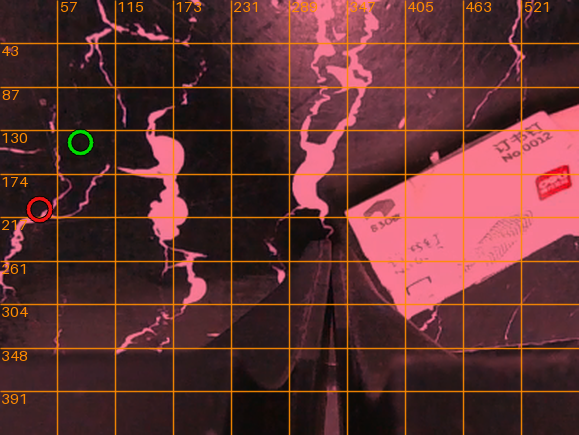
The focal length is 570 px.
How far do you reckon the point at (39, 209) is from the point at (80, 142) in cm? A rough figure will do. Close to 2cm.
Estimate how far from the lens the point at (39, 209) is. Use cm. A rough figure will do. Roughly 12cm from the viewpoint.
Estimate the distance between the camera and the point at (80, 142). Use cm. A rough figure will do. Depth: 12cm.
